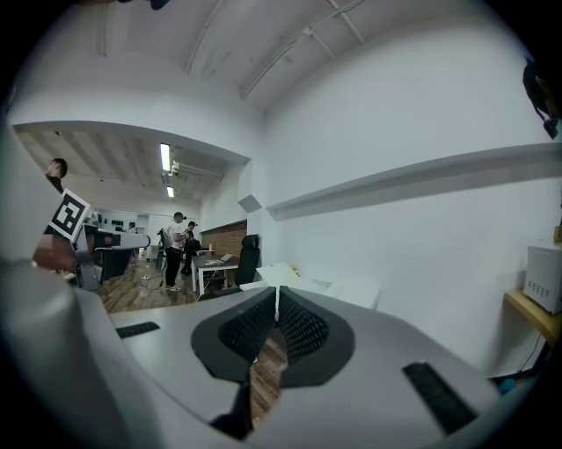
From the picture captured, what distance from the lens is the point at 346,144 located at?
32.08 inches

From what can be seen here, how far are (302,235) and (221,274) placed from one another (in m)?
2.503

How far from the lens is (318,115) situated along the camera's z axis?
101.1 centimetres

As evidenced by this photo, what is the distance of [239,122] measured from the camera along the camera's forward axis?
1499 millimetres

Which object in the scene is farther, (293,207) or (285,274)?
(293,207)

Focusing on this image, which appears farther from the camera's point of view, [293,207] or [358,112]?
[293,207]

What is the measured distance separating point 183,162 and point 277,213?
11.838ft

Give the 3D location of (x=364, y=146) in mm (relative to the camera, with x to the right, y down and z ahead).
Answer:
(557, -521, 718)

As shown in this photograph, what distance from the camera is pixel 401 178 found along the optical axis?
66.6 cm

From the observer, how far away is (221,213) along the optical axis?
3039 millimetres

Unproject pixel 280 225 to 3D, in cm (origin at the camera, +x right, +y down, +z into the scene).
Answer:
(-1.1, 1.0, 155.6)

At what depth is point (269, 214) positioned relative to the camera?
157.4 centimetres

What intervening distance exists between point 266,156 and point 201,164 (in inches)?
115.80

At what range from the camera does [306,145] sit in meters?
1.114

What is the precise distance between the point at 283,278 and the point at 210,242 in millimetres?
3606

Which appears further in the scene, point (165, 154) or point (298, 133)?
point (165, 154)

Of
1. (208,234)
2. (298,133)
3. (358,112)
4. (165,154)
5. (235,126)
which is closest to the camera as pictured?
(358,112)

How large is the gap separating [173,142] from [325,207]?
182.4 centimetres

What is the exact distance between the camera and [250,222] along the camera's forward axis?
1.727 m

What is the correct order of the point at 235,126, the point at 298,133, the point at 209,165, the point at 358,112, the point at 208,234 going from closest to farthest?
the point at 358,112, the point at 298,133, the point at 235,126, the point at 209,165, the point at 208,234

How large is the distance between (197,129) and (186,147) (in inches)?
10.23

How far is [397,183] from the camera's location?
0.687 meters

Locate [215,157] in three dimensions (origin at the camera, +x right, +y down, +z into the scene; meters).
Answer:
(-1.784, -1.804, 3.135)
